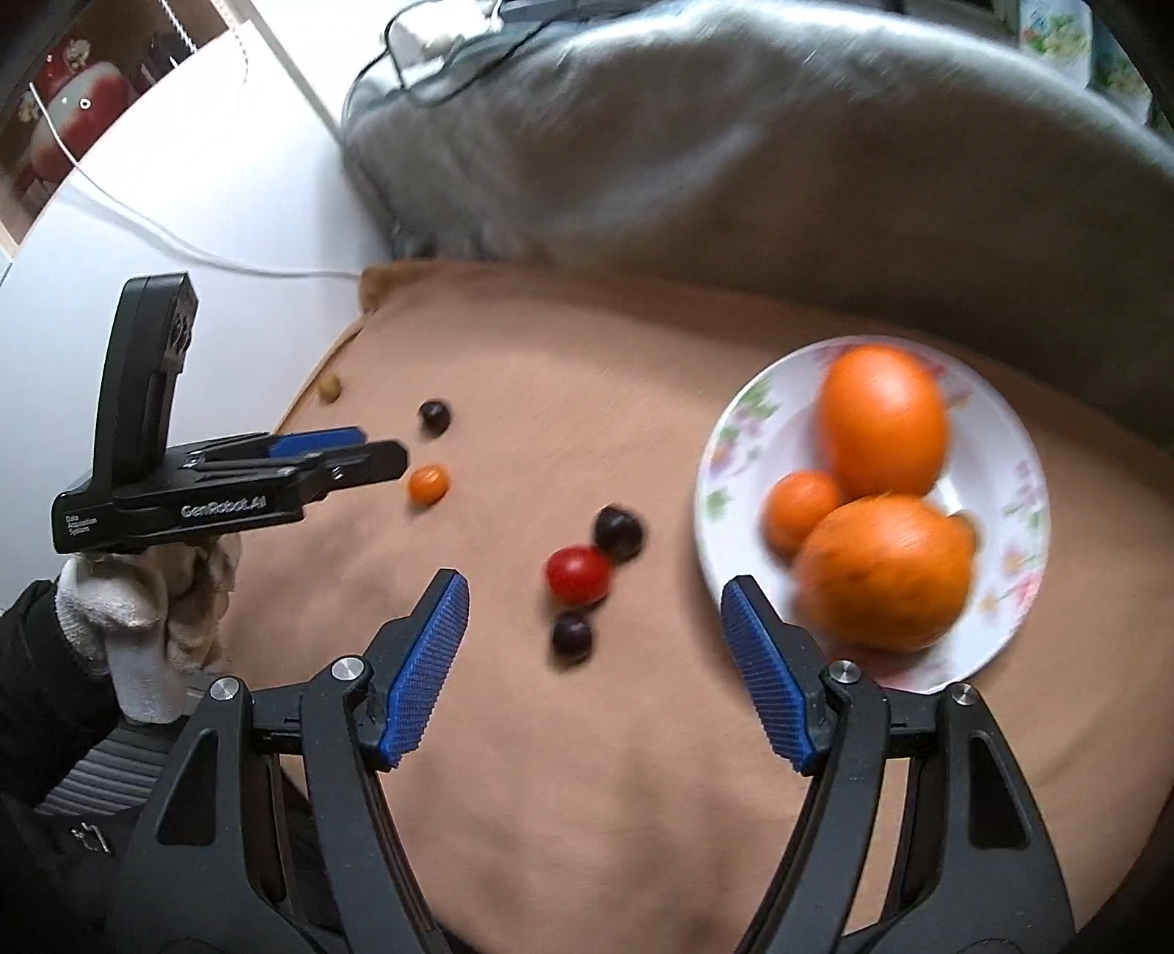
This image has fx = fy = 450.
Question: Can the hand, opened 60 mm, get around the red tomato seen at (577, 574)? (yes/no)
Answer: yes

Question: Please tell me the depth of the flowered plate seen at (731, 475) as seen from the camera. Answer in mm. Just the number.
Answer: 203

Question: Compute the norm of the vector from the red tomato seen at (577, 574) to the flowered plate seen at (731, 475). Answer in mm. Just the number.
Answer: 85

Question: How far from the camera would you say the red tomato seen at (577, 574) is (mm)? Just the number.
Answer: 205

